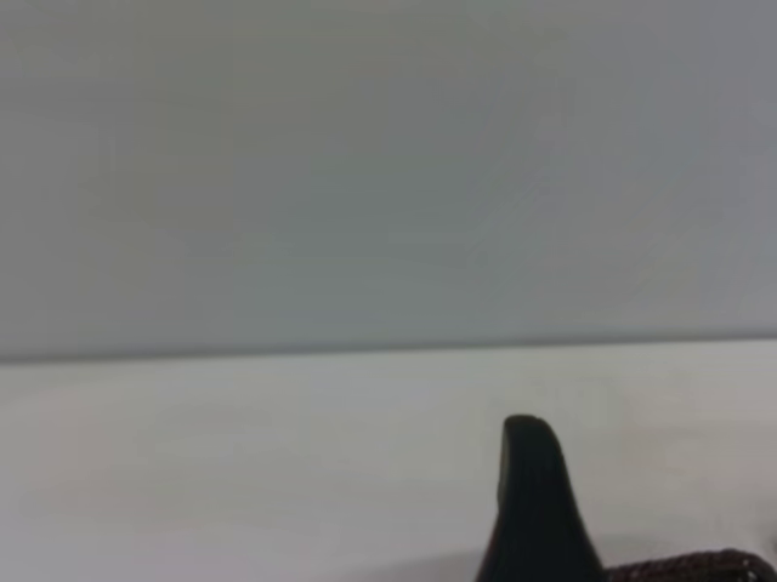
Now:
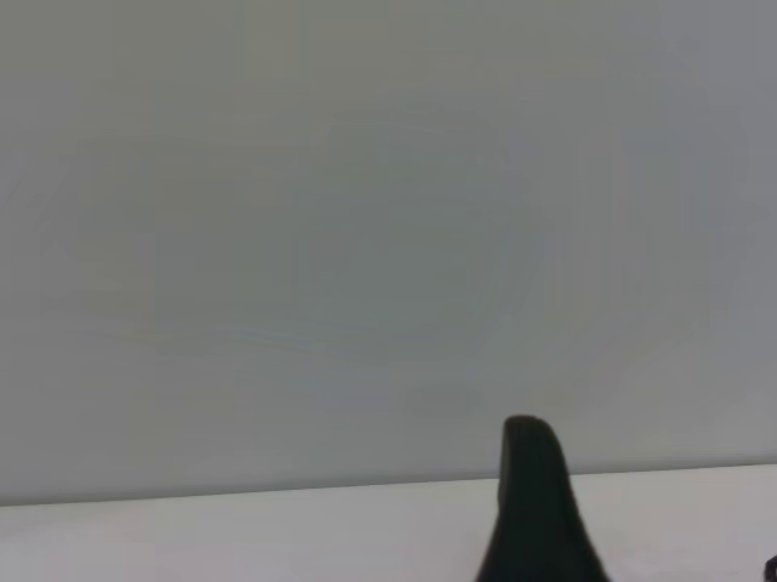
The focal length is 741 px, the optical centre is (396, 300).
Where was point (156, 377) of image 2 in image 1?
[165, 235]
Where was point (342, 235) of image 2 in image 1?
[380, 71]
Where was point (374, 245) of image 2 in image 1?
[419, 85]
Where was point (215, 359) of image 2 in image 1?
[231, 217]
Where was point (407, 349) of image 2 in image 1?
[452, 211]
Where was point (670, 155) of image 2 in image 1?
out of view
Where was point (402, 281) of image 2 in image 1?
[451, 131]
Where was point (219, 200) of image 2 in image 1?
[228, 22]
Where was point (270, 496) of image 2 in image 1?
[296, 364]
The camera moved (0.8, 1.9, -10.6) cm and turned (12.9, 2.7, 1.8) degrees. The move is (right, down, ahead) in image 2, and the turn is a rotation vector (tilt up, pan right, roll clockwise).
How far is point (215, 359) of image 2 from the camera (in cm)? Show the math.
Same point in image 1: (231, 217)
Lens distortion: small
Corrected for the turn = (231, 217) rotated by (-12.9, -2.7, -1.8) degrees = (194, 390)
Parallax in y = 390 - 359 = 31 px
Pixels from centre = 390 - 300 = 90 px
Depth = (focal length · move down - pixels from centre · move ahead) / parallax = (741 · 1.9 - 90 · (-10.6)) / 31 = (1407.9 - (-954)) / 31 = 2361.9 / 31 = 76.2 cm
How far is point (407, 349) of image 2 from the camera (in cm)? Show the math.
Same point in image 1: (452, 211)
Lens distortion: small
Corrected for the turn = (452, 211) rotated by (-12.9, -2.7, -1.8) degrees = (417, 377)
Parallax in y = 377 - 349 = 28 px
Pixels from centre = 377 - 300 = 77 px
Depth = (focal length · move down - pixels from centre · move ahead) / parallax = (741 · 1.9 - 77 · (-10.6)) / 28 = (1407.9 - (-816.2)) / 28 = 2224.1 / 28 = 79.4 cm
